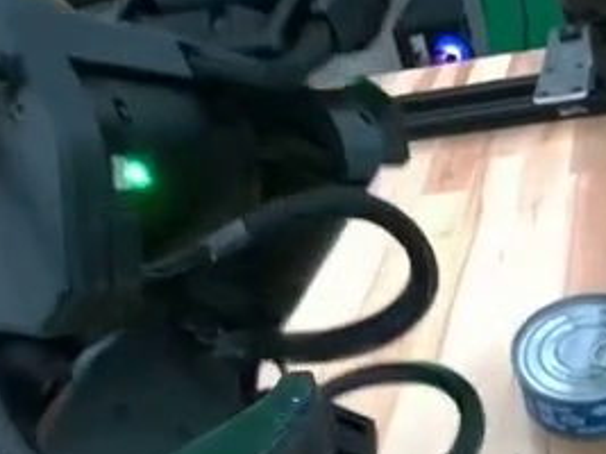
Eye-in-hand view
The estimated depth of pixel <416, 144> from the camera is 74 centimetres.
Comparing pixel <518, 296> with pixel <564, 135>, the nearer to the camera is pixel <518, 296>.
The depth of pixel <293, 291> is 25 centimetres.
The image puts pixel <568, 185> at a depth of 58 centimetres.
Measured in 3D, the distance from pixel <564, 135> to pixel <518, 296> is 23 centimetres.
